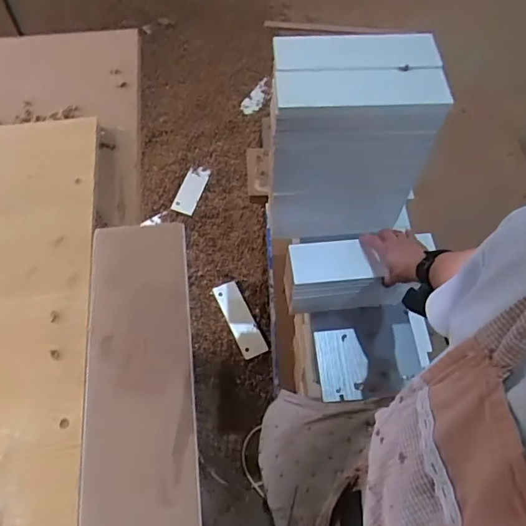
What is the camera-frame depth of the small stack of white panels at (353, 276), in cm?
92.4
